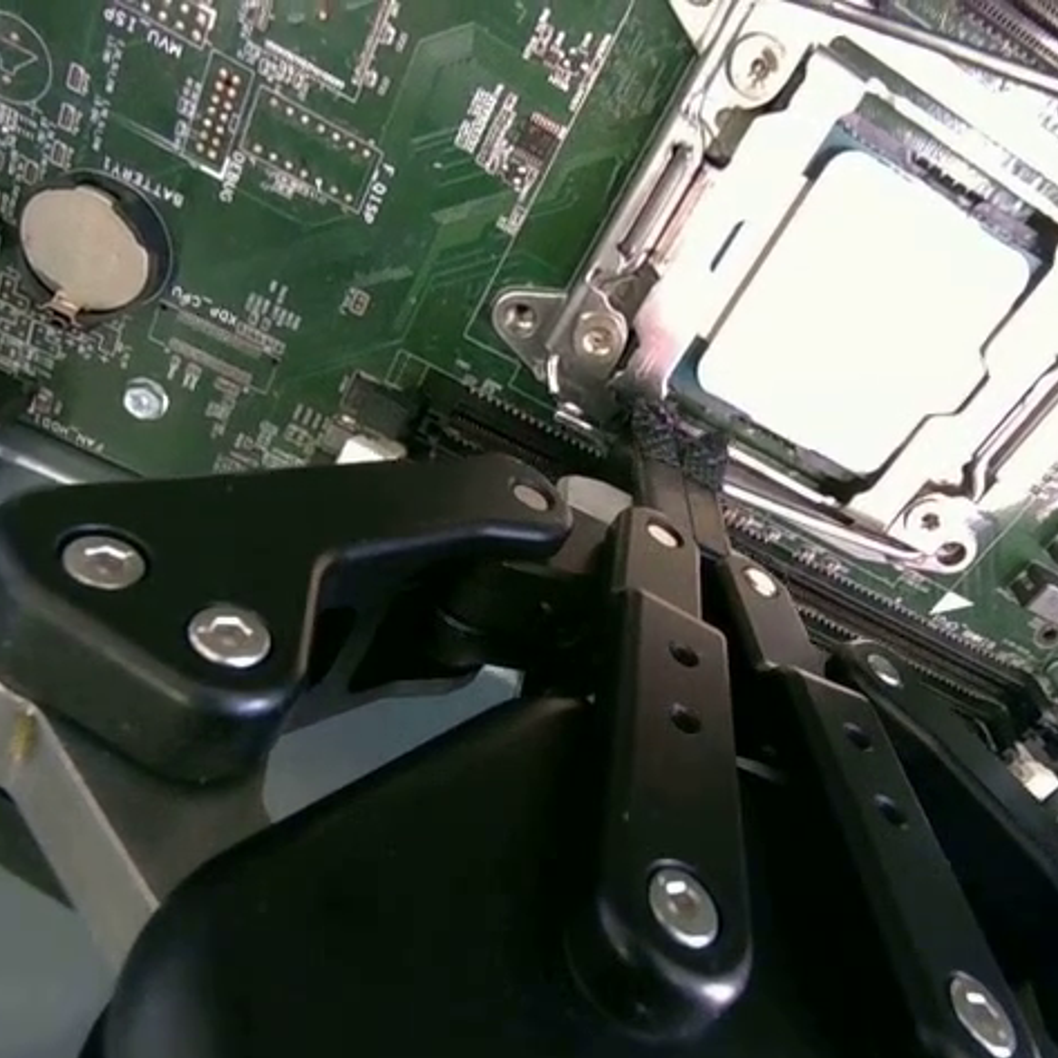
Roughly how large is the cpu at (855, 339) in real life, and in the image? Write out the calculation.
Actual span ≈ 4.3 cm
Opposite edges: (789, 436), (950, 202)
Span in pixels = √((950 - 789)² + (436 - 202)²) = 284 px
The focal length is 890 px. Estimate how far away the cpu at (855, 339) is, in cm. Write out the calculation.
Depth = focal length × actual span / span in pixels = 890 × 4.3 / 284 = 13.5 cm
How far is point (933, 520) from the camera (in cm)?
16.3
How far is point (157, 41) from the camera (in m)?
0.130
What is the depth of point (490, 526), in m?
0.103
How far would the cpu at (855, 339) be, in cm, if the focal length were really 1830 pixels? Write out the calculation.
Depth = focal length × actual span / span in pixels = 1830 × 4.3 / 284 = 27.7 cm
